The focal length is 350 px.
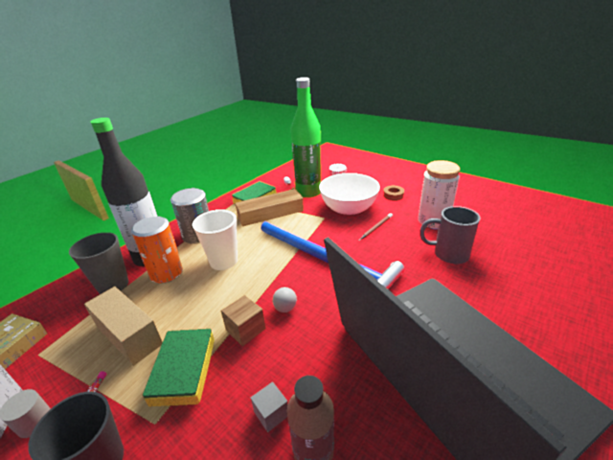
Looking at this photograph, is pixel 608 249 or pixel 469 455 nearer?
pixel 469 455

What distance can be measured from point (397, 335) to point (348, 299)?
0.11 meters

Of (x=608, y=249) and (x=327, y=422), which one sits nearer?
(x=327, y=422)

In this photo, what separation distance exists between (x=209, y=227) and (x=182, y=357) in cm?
29.0

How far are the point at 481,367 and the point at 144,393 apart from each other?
1.542 ft

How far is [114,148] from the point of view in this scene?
2.063 ft

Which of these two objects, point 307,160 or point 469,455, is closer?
point 469,455

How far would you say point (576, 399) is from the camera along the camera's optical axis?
1.483ft

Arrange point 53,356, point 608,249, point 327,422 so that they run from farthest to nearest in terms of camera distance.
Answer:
point 608,249 → point 53,356 → point 327,422

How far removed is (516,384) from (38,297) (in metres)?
0.84

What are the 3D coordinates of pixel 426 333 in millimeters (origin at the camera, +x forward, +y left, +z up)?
(329, -114, -98)

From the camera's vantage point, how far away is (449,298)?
610mm

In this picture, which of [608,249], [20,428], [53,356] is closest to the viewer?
[20,428]

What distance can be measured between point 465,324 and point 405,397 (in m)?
0.17

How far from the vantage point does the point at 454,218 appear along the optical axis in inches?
28.45

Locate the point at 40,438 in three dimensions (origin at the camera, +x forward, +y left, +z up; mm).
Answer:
(382, 292, -229)

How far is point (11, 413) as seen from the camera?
44.1cm

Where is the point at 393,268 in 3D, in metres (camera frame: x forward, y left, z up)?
(0.660, -0.164, -0.074)

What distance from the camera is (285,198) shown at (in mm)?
881

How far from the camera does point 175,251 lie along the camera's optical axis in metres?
0.69

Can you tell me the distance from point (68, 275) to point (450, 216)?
2.660ft

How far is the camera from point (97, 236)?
67.5 cm

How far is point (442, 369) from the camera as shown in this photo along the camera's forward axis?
33.3 cm
